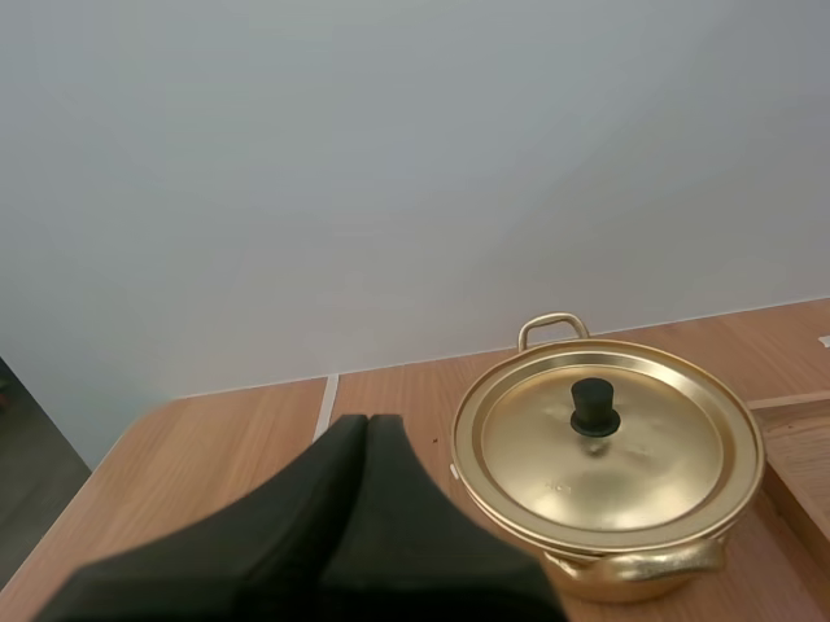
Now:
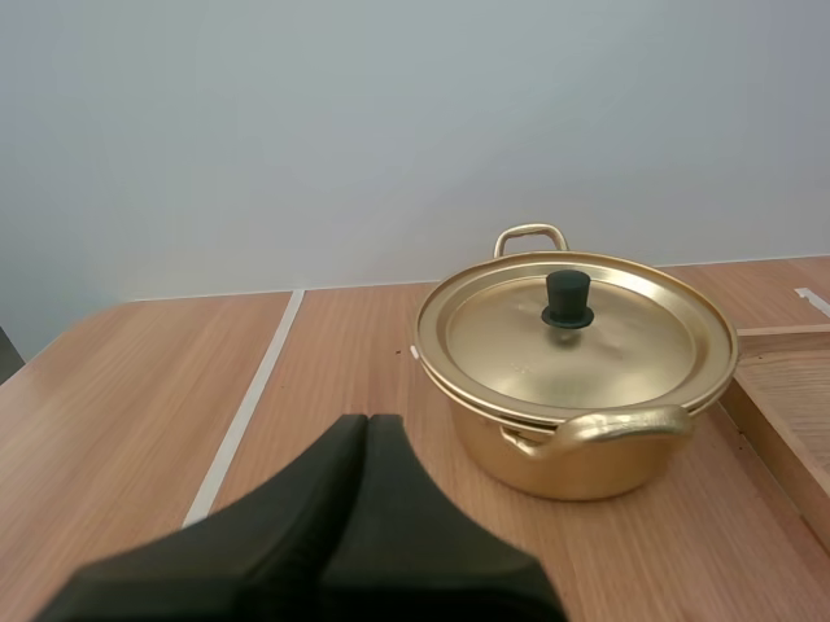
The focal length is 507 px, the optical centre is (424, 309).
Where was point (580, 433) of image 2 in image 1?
[620, 573]
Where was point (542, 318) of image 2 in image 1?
[571, 425]
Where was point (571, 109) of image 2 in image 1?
[577, 189]
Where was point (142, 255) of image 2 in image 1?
[184, 357]
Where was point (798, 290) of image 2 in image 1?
[822, 340]
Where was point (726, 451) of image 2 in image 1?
[766, 536]
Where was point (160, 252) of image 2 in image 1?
[201, 352]
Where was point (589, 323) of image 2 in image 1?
[616, 429]
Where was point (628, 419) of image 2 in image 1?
[664, 559]
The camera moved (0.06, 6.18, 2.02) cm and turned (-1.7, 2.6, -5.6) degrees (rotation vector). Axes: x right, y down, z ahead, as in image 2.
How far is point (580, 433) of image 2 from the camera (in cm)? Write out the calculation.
Match in image 1: (620, 573)
Lens distortion: small
With the camera's turn undone = (620, 573) rotated by (1.7, -2.6, 5.6) degrees = (566, 567)
Parallax in y = 567 - 433 = 134 px
Pixels from centre = 567 - 309 = 258 px
Depth = (focal length * move down - pixels from centre * move ahead) / parallax = (507 * 6.18 - 258 * 2.02) / 134 = (3133.26 - 521.16) / 134 = 2612.1 / 134 = 19.5 cm
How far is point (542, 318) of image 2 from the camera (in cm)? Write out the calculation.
Match in image 1: (571, 425)
Lens distortion: small
With the camera's turn undone = (571, 425) rotated by (1.7, -2.6, 5.6) degrees = (535, 420)
Parallax in y = 420 - 318 = 102 px
Pixels from centre = 420 - 309 = 111 px
Depth = (focal length * move down - pixels from centre * move ahead) / parallax = (507 * 6.18 - 111 * 2.02) / 102 = (3133.26 - 224.22) / 102 = 2909.04 / 102 = 28.5 cm
